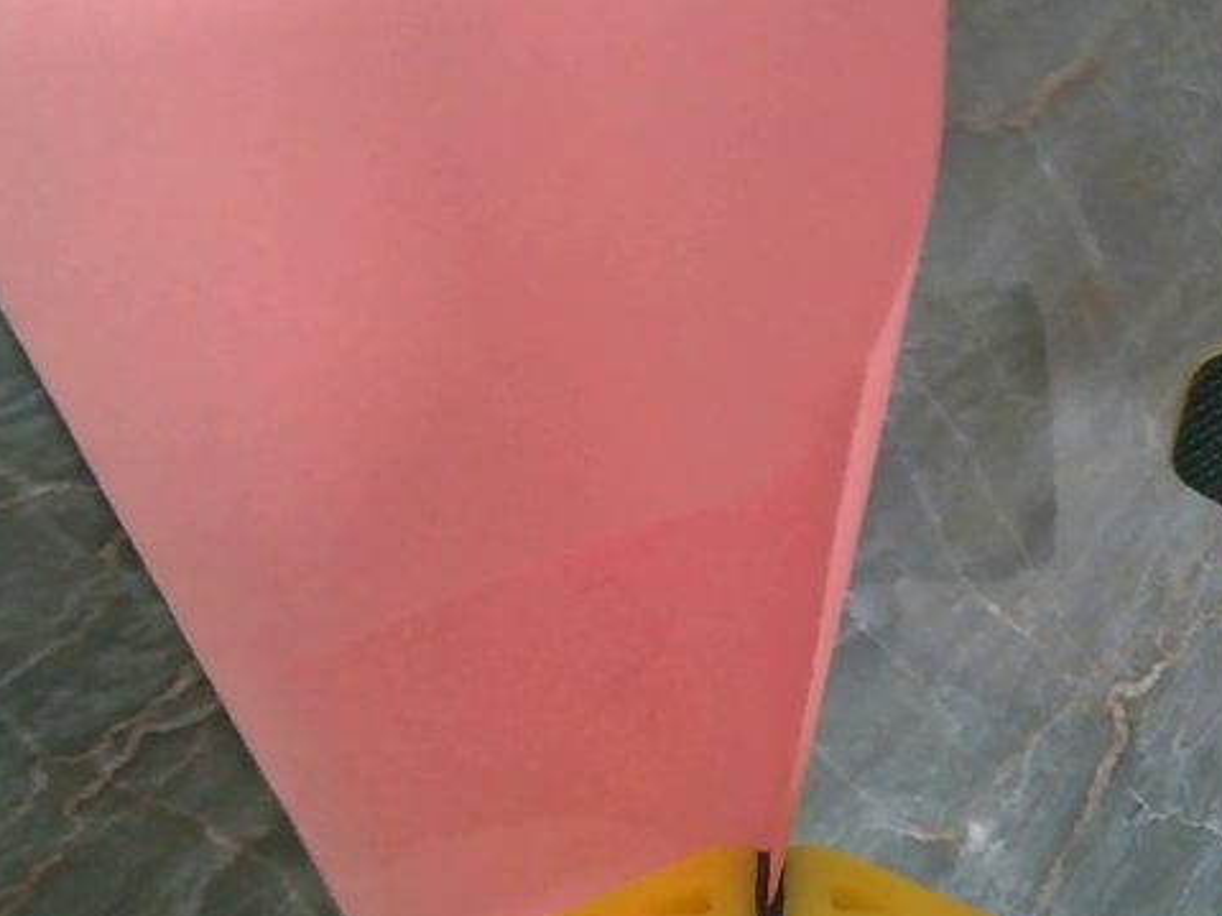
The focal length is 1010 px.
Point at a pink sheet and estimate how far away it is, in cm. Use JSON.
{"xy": [447, 264], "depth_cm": 9.2}
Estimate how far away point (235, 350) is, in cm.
8.3
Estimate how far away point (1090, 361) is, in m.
0.146
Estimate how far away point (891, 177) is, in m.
0.122
